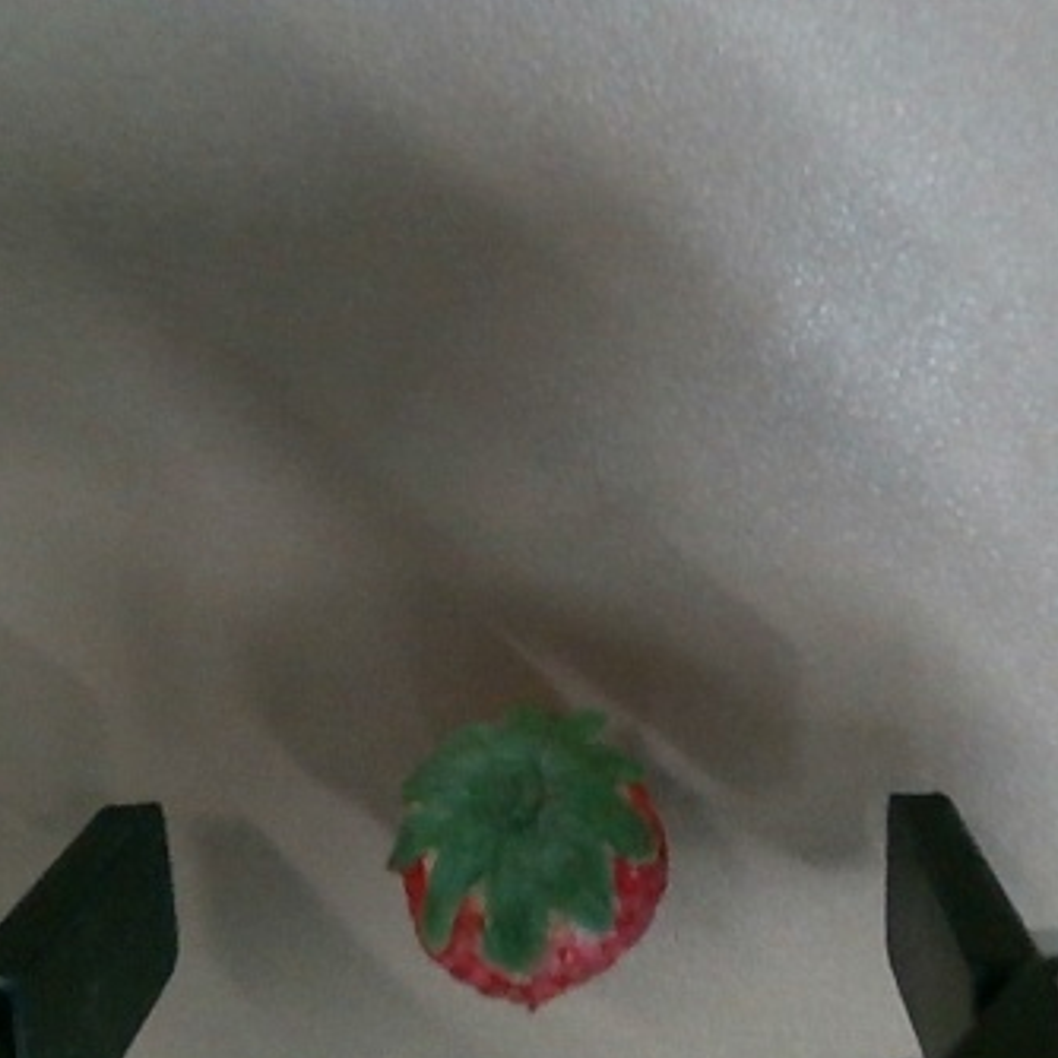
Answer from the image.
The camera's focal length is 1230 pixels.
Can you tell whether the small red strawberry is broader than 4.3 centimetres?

no

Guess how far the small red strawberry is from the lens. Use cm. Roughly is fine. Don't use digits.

twelve centimetres

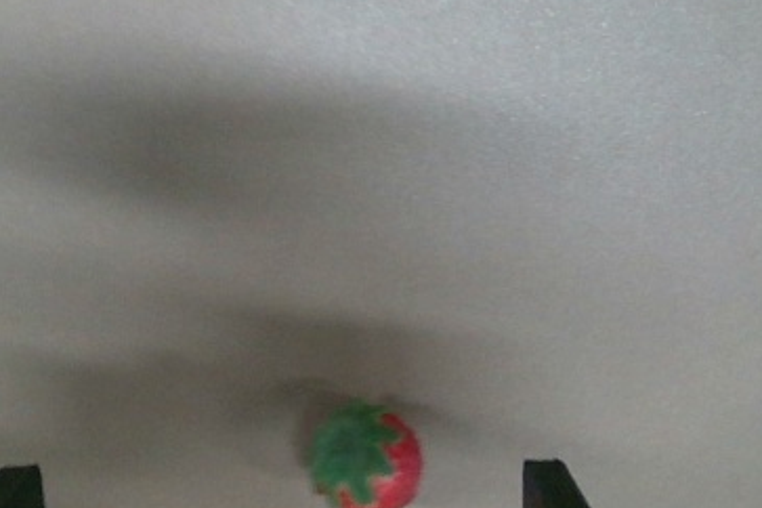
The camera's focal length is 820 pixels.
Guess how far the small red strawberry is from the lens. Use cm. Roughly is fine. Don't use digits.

twenty-two centimetres

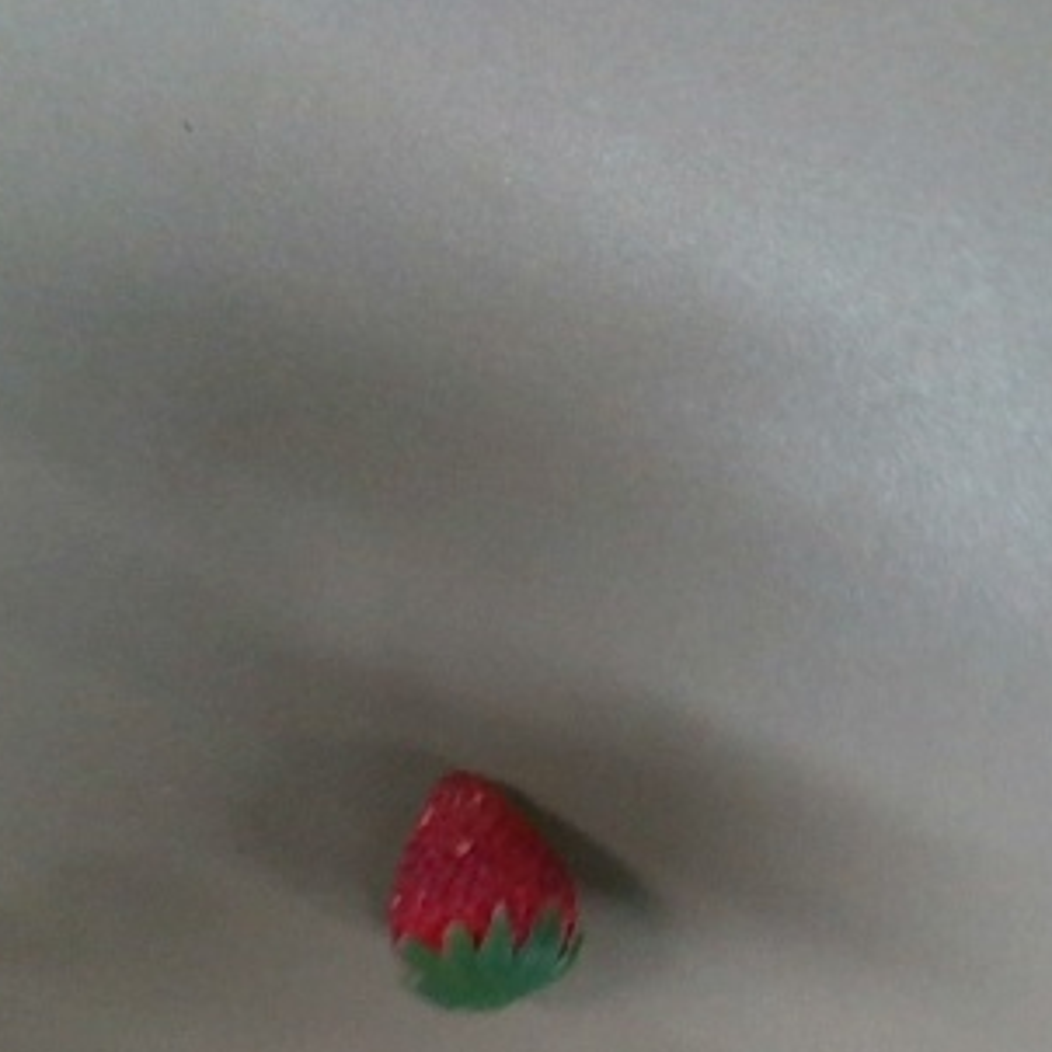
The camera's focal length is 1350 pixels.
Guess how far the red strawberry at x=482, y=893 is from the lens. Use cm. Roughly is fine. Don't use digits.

twenty centimetres

